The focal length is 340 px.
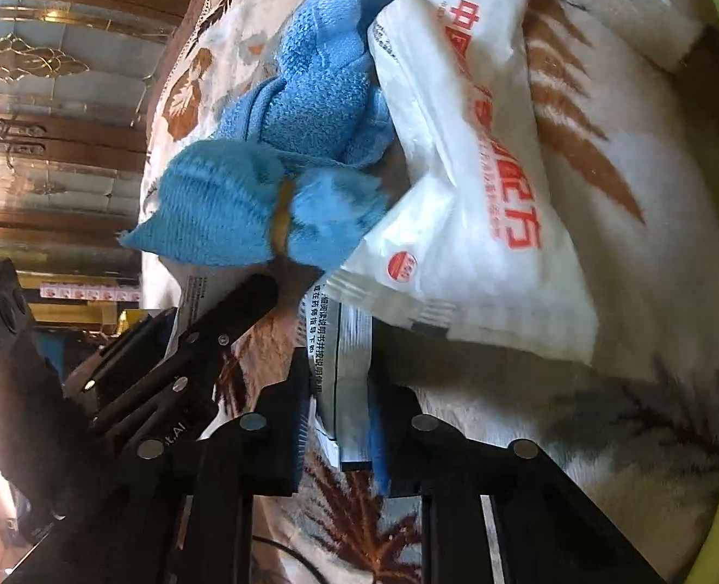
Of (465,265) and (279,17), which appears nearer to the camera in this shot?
(465,265)

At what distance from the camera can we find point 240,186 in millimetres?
84

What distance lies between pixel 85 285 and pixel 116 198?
3.741 feet

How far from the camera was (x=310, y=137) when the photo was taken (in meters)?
0.109

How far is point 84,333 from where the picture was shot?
219.0 centimetres

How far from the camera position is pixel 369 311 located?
0.293 feet

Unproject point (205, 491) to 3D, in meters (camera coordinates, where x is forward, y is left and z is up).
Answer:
(0.055, 0.031, -0.042)

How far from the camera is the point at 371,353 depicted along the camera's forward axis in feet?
0.369

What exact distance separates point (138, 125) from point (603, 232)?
4.561ft

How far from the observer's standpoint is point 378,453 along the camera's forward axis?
7.6 centimetres

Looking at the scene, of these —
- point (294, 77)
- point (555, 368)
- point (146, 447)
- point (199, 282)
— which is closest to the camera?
point (146, 447)

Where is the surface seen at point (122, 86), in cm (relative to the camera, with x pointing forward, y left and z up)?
(74.3, 77.6, 68.0)

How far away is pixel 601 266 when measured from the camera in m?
0.076

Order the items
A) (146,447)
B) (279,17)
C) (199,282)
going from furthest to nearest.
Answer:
(279,17) → (199,282) → (146,447)

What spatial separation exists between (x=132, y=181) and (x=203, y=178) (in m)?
1.623

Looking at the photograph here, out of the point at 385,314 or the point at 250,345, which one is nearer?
the point at 385,314

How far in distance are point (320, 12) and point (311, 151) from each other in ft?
0.175

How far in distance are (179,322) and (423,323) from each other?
10.9cm

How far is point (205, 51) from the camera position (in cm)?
24.6

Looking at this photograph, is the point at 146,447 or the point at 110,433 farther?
the point at 110,433

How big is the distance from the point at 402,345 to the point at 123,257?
2529mm

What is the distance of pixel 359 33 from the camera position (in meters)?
0.099

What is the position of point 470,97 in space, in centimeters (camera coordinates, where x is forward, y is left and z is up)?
(6.4, -2.6, 4.4)
